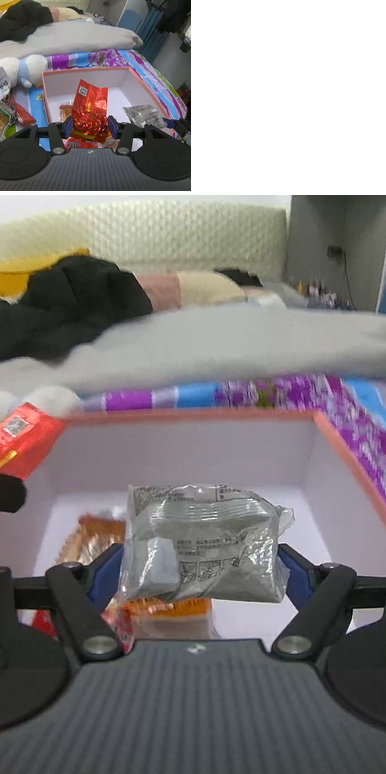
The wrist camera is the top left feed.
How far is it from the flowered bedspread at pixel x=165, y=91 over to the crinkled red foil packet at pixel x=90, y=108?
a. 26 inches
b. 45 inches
a.
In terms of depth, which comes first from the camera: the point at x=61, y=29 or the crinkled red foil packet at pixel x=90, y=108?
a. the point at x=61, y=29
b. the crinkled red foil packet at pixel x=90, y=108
b.
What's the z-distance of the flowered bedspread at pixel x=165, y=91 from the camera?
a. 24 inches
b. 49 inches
a.
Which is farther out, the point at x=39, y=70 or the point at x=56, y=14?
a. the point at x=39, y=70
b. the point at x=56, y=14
b.
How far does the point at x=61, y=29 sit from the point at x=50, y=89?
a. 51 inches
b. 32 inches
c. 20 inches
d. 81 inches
c.
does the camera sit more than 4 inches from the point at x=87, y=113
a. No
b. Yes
b.
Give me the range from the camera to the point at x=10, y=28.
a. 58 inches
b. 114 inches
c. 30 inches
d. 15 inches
d.
